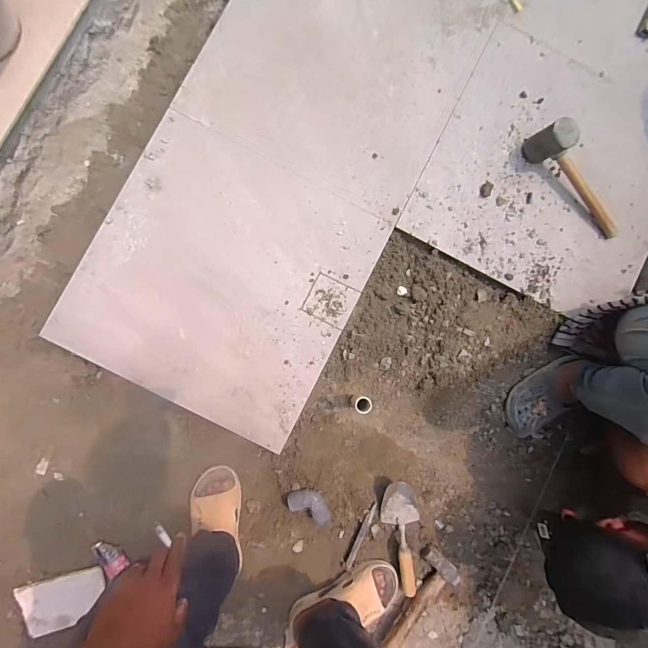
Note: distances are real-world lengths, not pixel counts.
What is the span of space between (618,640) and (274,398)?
95.2 centimetres

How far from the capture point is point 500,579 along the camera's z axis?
0.920 meters

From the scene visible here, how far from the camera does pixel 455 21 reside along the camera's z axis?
92.8 cm

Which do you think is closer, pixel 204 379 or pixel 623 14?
pixel 204 379

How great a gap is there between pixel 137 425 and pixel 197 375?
202 millimetres

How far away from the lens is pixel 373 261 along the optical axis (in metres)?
0.914

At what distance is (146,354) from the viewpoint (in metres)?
0.860

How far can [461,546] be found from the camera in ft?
3.083

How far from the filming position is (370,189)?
35.76 inches

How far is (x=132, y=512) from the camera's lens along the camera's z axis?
895 mm

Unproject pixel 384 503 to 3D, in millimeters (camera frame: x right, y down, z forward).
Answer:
(140, 414, 892)

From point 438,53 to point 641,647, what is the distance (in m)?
1.411

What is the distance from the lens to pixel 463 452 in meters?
0.948

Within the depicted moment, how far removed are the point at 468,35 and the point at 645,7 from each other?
449 millimetres

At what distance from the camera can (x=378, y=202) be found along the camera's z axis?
35.78 inches

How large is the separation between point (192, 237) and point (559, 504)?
1.088 m

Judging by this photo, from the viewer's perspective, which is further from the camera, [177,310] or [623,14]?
[623,14]

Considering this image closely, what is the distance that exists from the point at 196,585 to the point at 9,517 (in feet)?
1.696

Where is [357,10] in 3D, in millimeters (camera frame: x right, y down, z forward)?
(79, -736, 911)

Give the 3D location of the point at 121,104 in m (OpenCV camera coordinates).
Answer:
(-0.486, -0.529, 0.933)
